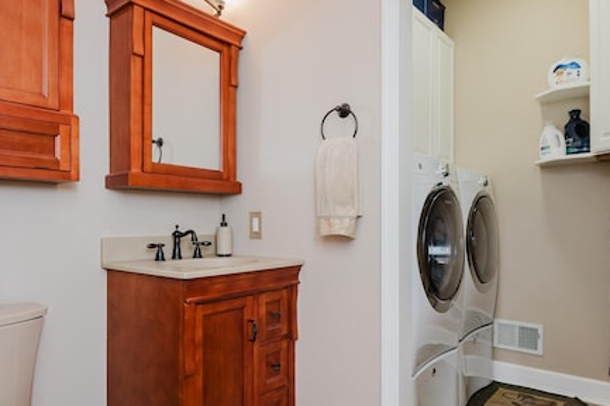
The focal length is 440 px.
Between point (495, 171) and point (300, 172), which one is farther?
point (495, 171)

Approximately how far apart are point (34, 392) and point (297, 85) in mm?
1679

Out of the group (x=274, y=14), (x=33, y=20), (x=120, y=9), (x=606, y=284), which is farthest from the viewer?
(x=606, y=284)

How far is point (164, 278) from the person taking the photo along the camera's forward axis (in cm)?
155

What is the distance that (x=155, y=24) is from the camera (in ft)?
6.22

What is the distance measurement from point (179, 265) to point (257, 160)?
27.1 inches

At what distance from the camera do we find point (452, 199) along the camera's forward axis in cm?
231

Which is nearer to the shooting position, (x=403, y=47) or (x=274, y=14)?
(x=403, y=47)

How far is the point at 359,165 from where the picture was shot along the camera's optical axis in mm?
1841

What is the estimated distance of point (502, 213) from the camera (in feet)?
10.3

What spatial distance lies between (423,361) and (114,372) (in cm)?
133

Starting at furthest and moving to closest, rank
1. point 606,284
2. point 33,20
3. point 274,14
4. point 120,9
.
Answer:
point 606,284 > point 274,14 > point 120,9 > point 33,20

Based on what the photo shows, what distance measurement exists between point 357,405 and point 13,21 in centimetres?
194

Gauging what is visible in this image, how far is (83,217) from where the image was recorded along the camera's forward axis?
1.77 m

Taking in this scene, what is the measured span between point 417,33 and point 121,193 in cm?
177

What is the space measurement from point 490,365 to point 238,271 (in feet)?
7.12

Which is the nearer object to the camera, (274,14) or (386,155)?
(386,155)

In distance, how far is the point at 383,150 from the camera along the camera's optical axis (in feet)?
5.82

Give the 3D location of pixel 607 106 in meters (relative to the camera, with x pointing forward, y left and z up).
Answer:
(2.36, -1.54, 0.49)

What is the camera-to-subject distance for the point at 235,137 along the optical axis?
7.52 feet

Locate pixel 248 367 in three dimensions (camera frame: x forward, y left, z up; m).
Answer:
(1.76, 0.23, -0.66)

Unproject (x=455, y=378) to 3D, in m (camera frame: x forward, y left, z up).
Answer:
(2.34, -0.78, -0.92)

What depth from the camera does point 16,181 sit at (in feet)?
5.19
